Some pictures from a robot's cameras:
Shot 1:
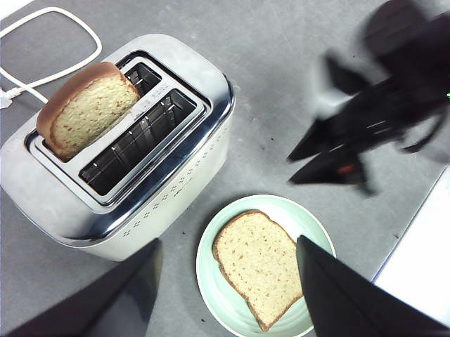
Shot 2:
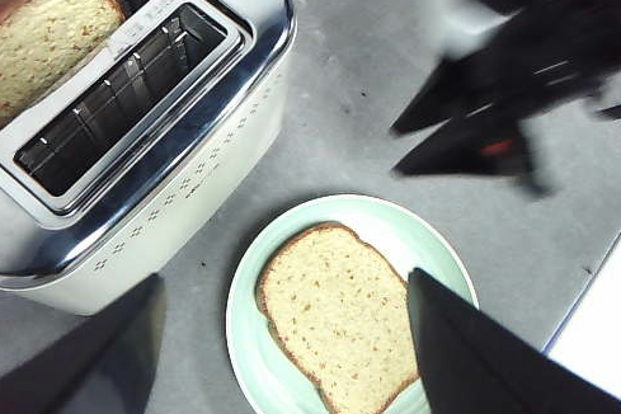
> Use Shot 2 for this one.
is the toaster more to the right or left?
left
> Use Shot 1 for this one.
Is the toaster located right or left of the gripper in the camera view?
left
